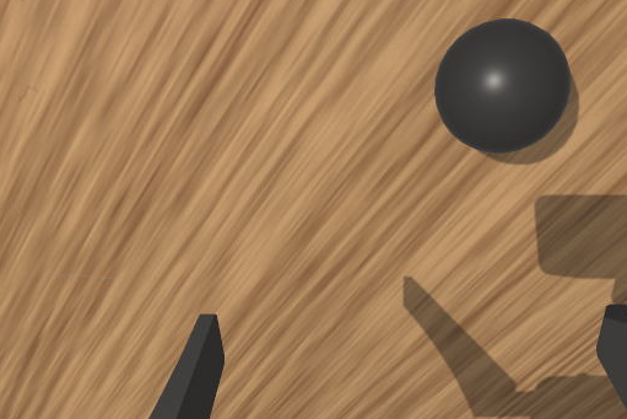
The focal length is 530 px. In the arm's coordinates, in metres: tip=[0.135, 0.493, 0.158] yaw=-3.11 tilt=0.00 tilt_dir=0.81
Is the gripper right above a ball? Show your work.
Ball: pixel (502, 86)
Where the gripper would land: (382, 147)
Gap right in the image: about 0.030 m
Gap up in the image: about 0.032 m
Image right, in the arm's axes = (cos(yaw), sin(yaw)) = (cos(-3.11), sin(-3.11)) = (-1.000, -0.032)
Image up, in the arm's axes = (-sin(yaw), cos(yaw)) = (0.032, -1.000)
Move = gap right * image right + gap up * image up = 0.030 * (-1.000, -0.032) + 0.032 * (0.032, -1.000) = (-0.029, -0.033) m
Target = tip + move = (0.135, 0.493) + (-0.029, -0.033) = (0.106, 0.460) m
Distance to move = sqrt((-0.029)^2 + (-0.033)^2) = 0.044 m
Lined up (within 0.02 m)? 0.044 >= 0.02, so no
